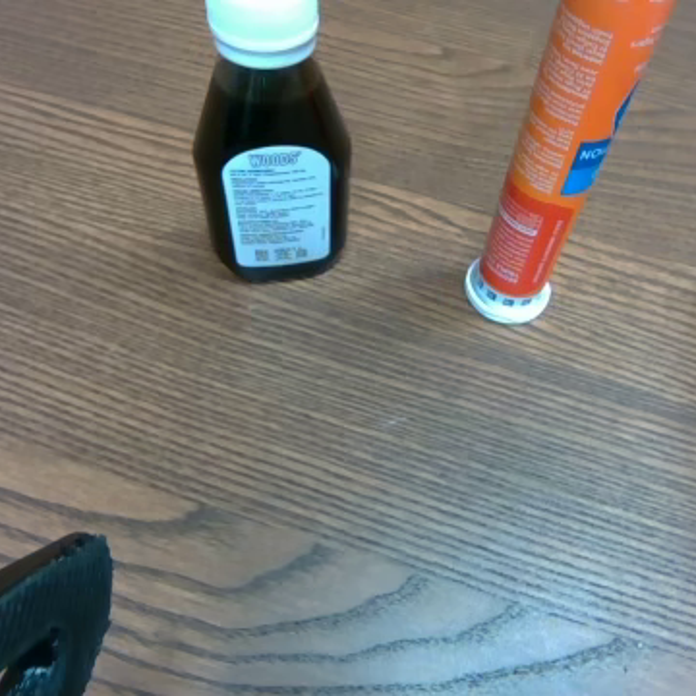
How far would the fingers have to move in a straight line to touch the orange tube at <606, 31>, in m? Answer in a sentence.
The Euclidean distance from the gripper fingertips to the orange tube at <606, 31> is 0.135 m.

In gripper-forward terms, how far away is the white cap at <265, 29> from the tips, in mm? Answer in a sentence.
Depth-wise, along the approach, the white cap at <265, 29> lies in front of the fingers by 116 mm.

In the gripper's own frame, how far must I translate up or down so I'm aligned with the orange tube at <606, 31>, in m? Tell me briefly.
It's 0.075 m up in the gripper's frame.

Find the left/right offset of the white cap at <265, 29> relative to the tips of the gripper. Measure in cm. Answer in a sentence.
The arm's lateral step to align the jaws with the white cap at <265, 29> is 3.8 cm to the left.

